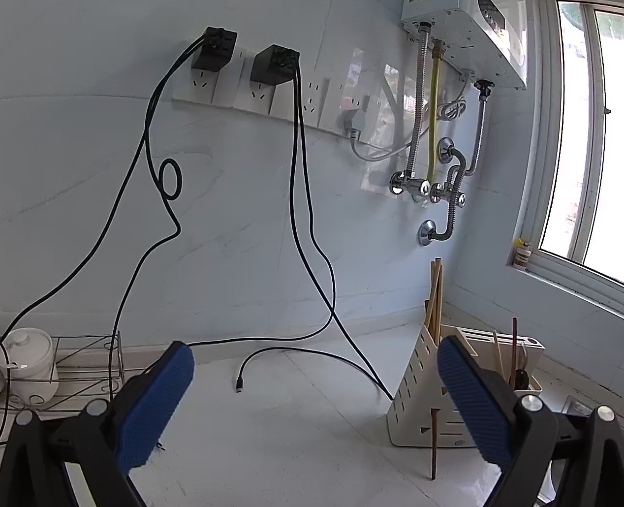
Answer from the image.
[INFO] depth reading for pixel (400,108): 53 centimetres
[INFO] pixel (392,54) camera depth: 48 centimetres
[INFO] pixel (102,46) distance to camera: 25 centimetres
